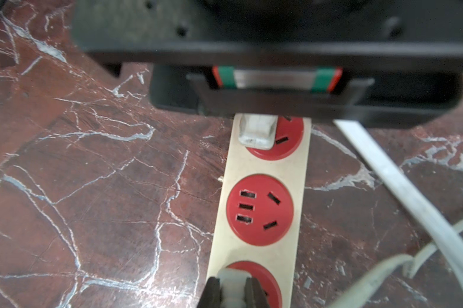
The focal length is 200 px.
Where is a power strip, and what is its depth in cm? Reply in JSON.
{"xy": [275, 255], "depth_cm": 10.7}
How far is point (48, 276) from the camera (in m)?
0.142
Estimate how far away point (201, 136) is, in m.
0.151
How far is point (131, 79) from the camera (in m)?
0.162
